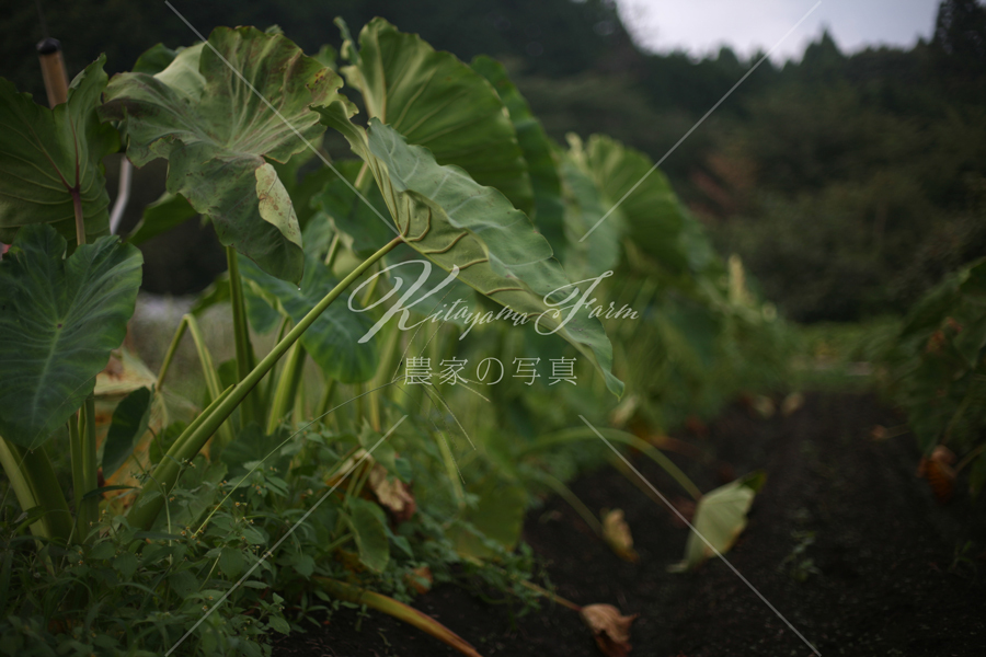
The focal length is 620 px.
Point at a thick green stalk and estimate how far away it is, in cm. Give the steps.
Position in the image: (232, 400)
Edges: (129, 514), (394, 238)
Apparent size = √((394 − 129)² + (514 − 238)²) = 383 px
Real size ≈ 50.5 cm
Depth = focal length × real size / apparent size = 620 × 50.5 / 383 = 81.7 cm
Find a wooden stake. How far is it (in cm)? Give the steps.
Position in the image: (53, 70)
Edges: (47, 37), (59, 103)
Apparent size = √((59 − 47)² + (103 − 37)²) = 67 px
Real size ≈ 11.2 cm
Depth = focal length × real size / apparent size = 620 × 11.2 / 67 = 103.6 cm
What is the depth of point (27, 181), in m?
0.883
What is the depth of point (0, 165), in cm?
85.0
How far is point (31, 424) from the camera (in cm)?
67.9
